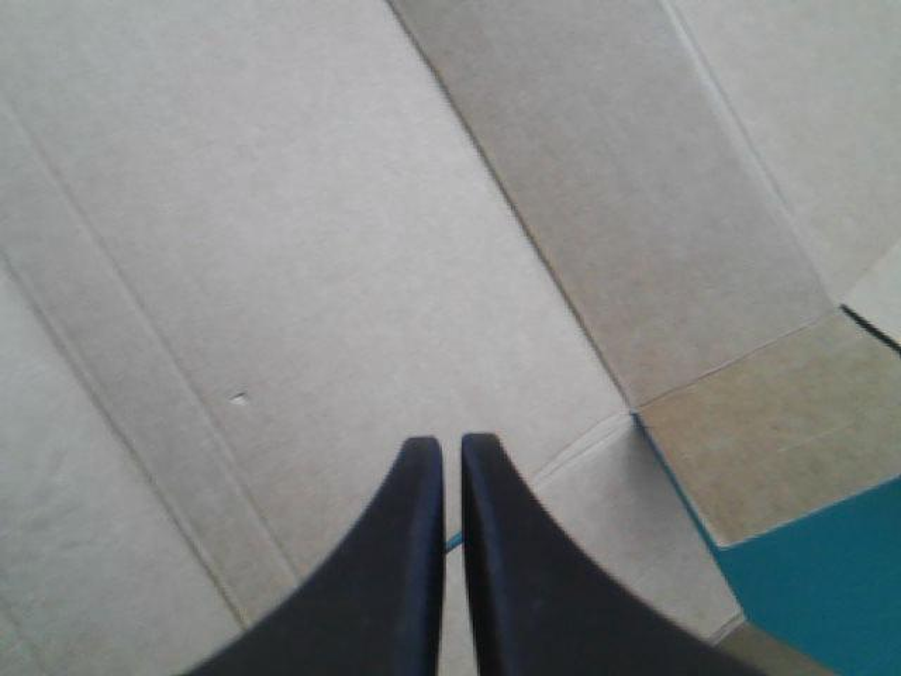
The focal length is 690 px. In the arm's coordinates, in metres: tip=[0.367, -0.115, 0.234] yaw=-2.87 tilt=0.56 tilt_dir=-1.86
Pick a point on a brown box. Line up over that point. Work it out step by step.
Brown box: pixel (352, 211)
Going straight down, the gripper lands at: (323, 429)
Gap right in the picture ≈ 0.012 m
Gap up in the picture ≈ 0.086 m
Picture right, in the arm's axes = (cos(yaw), sin(yaw)) = (cos(-2.87), sin(-2.87)) = (-0.963, -0.268)
Picture up, in the arm's axes = (-sin(yaw), cos(yaw)) = (0.268, -0.963)
Move = gap right · picture right + gap up · picture up = 0.012 · (-0.963, -0.268) + 0.086 · (0.268, -0.963) = (0.011, -0.086) m
New position = tip + move = (0.367, -0.115) + (0.011, -0.086) = (0.378, -0.201) m
Length of the move = √(0.011² + (-0.086)²) = 0.087 m
Lined up before moving (within 0.02 m)? 0.087 ≥ 0.02, so no
